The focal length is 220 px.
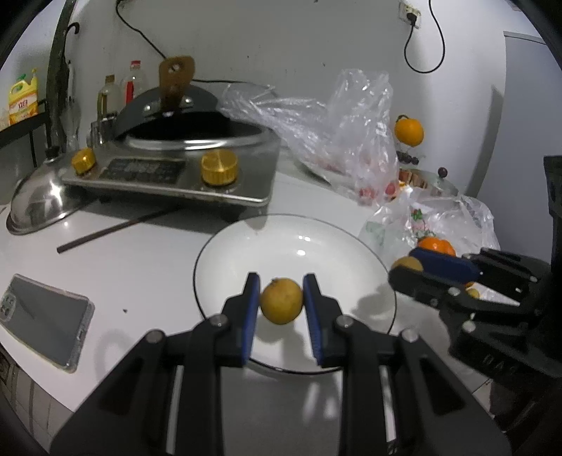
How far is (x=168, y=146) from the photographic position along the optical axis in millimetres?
251

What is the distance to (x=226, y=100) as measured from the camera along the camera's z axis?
0.36 metres

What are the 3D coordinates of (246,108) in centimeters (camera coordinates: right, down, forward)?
(-6.3, -22.8, 36.8)

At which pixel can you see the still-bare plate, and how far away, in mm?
(316,238), 241 mm

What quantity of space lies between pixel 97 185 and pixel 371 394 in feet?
1.04

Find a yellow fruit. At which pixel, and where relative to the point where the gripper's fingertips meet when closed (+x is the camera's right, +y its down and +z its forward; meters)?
(281, 301), offset (0.001, 0.003, -0.026)

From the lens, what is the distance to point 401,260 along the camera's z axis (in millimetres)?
133

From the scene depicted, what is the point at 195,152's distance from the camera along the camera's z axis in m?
0.25

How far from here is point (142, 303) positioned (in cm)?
15.3

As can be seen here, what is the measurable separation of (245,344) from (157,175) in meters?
0.21

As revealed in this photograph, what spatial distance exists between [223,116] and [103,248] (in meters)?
0.32

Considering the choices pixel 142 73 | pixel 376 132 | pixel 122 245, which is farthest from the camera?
pixel 142 73

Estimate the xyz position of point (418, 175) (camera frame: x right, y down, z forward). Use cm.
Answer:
(35.1, -13.0, 45.1)

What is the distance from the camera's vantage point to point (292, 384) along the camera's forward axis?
4.80 inches

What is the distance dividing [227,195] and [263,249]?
0.223ft

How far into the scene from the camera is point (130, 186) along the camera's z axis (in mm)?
200

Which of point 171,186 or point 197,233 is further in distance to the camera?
point 197,233

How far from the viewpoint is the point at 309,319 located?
89mm
